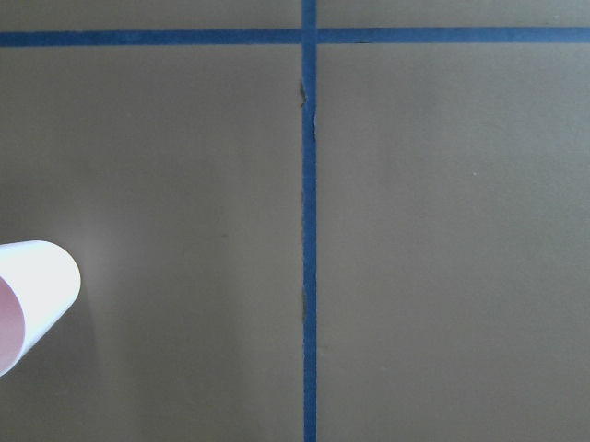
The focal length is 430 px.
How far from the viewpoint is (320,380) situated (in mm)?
332

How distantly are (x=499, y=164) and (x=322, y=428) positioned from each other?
0.796 feet

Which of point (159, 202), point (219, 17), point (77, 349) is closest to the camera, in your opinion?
point (219, 17)

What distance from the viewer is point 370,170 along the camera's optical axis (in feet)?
0.996

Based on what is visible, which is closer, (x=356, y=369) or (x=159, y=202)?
(x=159, y=202)

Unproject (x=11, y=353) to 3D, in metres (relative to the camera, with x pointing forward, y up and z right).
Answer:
(0.238, -0.075, -0.159)

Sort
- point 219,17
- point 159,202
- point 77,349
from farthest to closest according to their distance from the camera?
point 77,349 > point 159,202 > point 219,17

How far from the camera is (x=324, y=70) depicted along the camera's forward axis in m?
0.292

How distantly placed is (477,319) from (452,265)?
47mm

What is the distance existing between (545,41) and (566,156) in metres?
0.080

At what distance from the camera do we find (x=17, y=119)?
0.299 meters

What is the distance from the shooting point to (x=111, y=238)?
12.36 inches

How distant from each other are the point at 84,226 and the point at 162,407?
6.07 inches

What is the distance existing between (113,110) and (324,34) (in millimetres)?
154

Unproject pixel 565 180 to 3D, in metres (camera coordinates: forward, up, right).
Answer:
(0.305, 0.028, 0.193)

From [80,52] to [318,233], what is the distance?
207 mm

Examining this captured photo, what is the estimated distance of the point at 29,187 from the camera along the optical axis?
308 mm

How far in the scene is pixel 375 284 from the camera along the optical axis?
318 mm

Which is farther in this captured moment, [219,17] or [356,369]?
[356,369]

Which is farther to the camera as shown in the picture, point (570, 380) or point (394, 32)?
point (570, 380)

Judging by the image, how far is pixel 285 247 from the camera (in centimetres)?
31.4

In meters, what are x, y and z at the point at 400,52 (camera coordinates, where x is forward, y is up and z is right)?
(0.289, 0.114, 0.071)

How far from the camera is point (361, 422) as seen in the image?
338 mm
